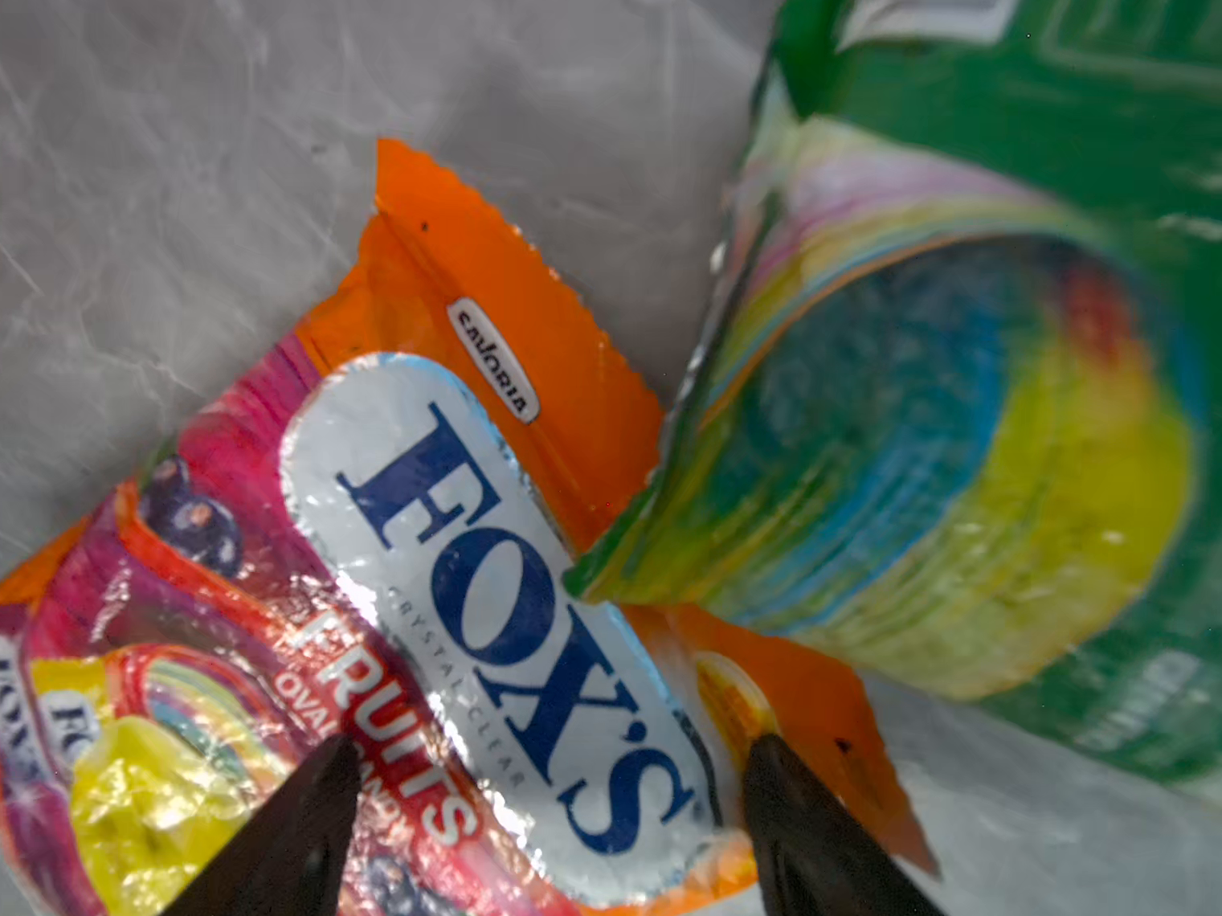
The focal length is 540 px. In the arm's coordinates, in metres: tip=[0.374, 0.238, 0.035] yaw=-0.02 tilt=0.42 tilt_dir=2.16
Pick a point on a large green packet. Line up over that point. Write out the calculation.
Large green packet: at (999, 477)
Where the gripper would land: (554, 766)
Offset right in the picture: about 0.053 m
Offset up in the picture: about 0.052 m
Picture right, in the arm's axes = (cos(yaw), sin(yaw)) = (cos(-0.02), sin(-0.02)) = (1.000, -0.020)
Picture up, in the arm's axes = (-sin(yaw), cos(yaw)) = (0.020, 1.000)
Move = offset right * picture right + offset up * picture up = 0.053 * (1.000, -0.020) + 0.052 * (0.020, 1.000) = (0.054, 0.051) m
Goal = tip + move = (0.374, 0.238) + (0.054, 0.051) = (0.428, 0.289) m
Length of the move = sqrt(0.054^2 + 0.051^2) = 0.074 m
Already lined up (within 0.02 m)? 0.074 >= 0.02, so no
